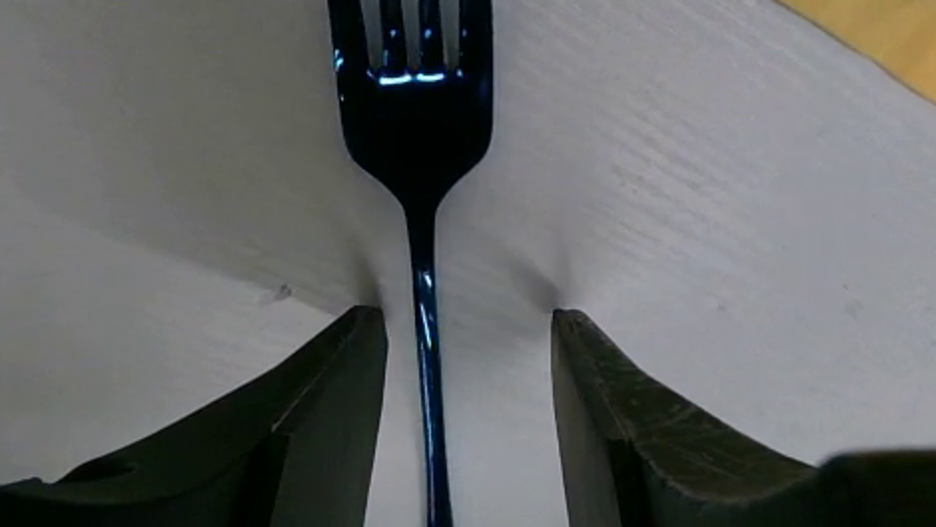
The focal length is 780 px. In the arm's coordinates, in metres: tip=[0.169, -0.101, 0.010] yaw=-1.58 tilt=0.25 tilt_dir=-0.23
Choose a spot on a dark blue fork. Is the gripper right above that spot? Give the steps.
Dark blue fork: at (414, 116)
Going straight down, the gripper lands at: (461, 311)
Offset right in the picture ≈ -0.005 m
Offset up in the picture ≈ 0.044 m
Picture right, in the arm's axes = (cos(yaw), sin(yaw)) = (cos(-1.58), sin(-1.58)) = (-0.009, -1.000)
Picture up, in the arm's axes = (-sin(yaw), cos(yaw)) = (1.000, -0.009)
Move = offset right * picture right + offset up * picture up = -0.005 * (-0.009, -1.000) + 0.044 * (1.000, -0.009) = (0.044, 0.005) m
New position = tip + move = (0.169, -0.101) + (0.044, 0.005) = (0.213, -0.096) m
Distance to move = sqrt(0.044^2 + 0.005^2) = 0.044 m
Lined up (within 0.02 m)? 0.044 >= 0.02, so no
